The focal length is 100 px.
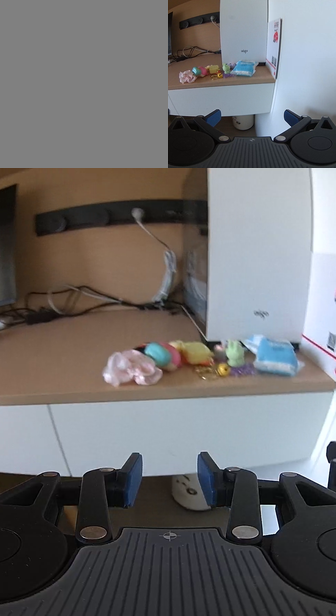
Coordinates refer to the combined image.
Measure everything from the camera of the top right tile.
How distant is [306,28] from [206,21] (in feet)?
2.816

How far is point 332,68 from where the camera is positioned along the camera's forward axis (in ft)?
0.332

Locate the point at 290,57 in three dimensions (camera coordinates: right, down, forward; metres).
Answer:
(0.100, -0.069, 0.230)

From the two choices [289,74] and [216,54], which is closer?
[289,74]

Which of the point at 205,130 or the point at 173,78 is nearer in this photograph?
the point at 205,130

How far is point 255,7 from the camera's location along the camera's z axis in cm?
31.6

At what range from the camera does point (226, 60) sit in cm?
42.6

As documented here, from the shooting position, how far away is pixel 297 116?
92 mm

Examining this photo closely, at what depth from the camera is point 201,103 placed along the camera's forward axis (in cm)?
35.7

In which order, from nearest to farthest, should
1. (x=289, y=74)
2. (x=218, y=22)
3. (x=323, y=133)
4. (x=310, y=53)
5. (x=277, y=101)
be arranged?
(x=323, y=133)
(x=310, y=53)
(x=289, y=74)
(x=277, y=101)
(x=218, y=22)

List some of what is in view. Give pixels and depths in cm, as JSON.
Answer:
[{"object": "blue packet", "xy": [244, 68], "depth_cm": 33.9}, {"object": "bell", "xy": [220, 75], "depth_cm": 34.0}, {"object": "white box", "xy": [243, 32], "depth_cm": 37.2}, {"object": "drawer", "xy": [220, 99], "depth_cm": 35.3}]

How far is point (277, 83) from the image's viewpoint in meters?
0.329

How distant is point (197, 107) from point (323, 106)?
434 mm

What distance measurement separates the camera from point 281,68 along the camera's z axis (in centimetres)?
29.3

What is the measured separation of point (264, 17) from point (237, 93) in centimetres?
34.4

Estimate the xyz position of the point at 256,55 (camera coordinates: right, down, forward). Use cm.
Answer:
(2.2, -13.1, 43.6)

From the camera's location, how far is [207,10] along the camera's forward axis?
1.987 feet

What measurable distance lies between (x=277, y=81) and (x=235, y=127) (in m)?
0.978
